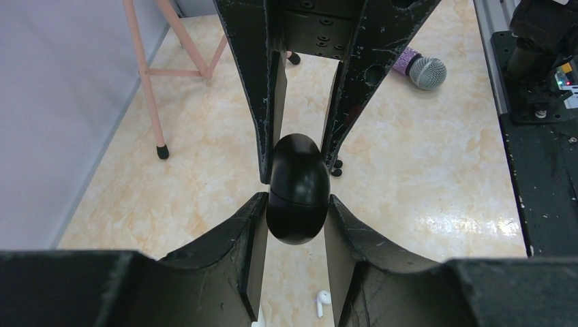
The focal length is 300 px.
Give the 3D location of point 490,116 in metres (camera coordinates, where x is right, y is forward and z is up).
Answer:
(0.305, 0.453, 0.073)

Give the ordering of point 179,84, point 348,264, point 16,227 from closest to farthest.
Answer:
point 348,264
point 16,227
point 179,84

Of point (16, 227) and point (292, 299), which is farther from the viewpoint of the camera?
point (16, 227)

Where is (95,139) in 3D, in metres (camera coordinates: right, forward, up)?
(-0.413, 0.609, 0.049)

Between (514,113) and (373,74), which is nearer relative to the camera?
(373,74)

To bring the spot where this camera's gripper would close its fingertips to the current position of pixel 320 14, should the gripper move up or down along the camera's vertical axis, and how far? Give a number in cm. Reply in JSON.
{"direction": "up", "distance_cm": 8.2}

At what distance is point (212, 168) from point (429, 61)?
40.0 centimetres

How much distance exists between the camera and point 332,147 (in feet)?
0.463

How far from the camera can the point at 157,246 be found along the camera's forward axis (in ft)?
1.513

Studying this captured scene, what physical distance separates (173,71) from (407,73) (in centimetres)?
41.4

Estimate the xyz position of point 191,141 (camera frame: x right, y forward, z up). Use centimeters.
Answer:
(-19.2, 55.3, 4.2)

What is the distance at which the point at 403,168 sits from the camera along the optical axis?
17.38 inches

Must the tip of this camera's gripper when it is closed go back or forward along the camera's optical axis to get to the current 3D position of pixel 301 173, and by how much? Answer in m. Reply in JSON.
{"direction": "back", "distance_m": 0.036}

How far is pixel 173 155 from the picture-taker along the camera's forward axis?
54.5cm

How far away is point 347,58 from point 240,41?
0.135ft

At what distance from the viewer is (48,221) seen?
0.518m

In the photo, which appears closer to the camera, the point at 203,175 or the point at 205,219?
the point at 205,219

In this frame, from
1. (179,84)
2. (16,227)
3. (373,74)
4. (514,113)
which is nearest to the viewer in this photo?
(373,74)

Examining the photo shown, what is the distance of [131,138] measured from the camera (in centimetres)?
59.1

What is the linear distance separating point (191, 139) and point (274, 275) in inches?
11.86

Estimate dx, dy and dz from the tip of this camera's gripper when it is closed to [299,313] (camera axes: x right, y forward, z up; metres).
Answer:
(0.007, 0.225, -0.172)

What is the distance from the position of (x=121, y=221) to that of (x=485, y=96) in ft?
2.097

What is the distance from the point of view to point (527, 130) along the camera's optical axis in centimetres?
42.7

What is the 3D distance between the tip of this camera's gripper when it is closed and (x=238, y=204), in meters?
0.334

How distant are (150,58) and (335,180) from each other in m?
0.582

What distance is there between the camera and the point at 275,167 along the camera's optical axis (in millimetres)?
124

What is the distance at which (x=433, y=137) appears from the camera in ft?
1.495
